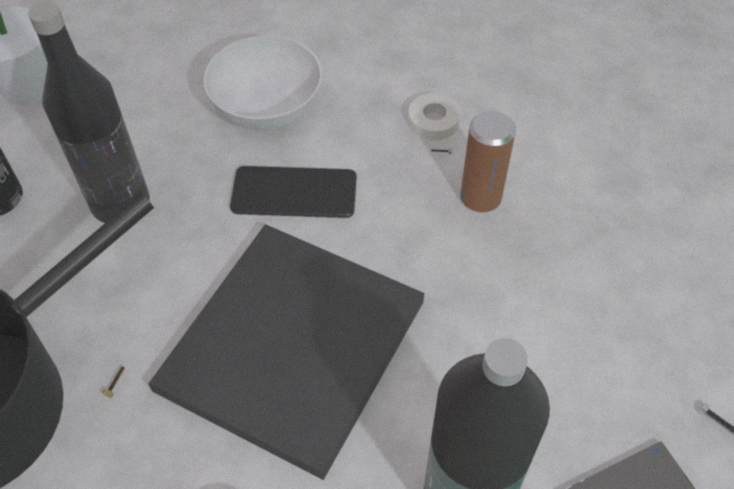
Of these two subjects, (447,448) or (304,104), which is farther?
(304,104)

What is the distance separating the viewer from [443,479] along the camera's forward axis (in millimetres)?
719

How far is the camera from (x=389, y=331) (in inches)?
36.78

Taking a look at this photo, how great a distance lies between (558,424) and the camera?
89.5 cm

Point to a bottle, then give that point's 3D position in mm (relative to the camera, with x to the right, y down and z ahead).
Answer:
[86,120], at (-299, -133, 900)

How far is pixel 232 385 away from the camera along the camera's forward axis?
89.8cm

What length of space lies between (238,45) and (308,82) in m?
0.11

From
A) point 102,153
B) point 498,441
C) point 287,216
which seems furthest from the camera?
point 287,216

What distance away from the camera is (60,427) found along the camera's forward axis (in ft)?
2.94

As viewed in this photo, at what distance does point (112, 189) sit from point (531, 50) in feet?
2.05

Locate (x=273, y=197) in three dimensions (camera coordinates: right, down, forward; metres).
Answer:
(-0.118, -0.059, 1.061)

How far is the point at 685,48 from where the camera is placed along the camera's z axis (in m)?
1.22

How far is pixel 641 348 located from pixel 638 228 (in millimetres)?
168

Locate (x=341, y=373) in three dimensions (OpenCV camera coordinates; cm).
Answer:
(-2.8, 13.8, 90.6)

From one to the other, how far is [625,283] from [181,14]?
0.76 meters

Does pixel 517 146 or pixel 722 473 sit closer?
pixel 722 473

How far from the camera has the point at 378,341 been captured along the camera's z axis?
92.8 cm

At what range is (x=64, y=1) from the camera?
1291 millimetres
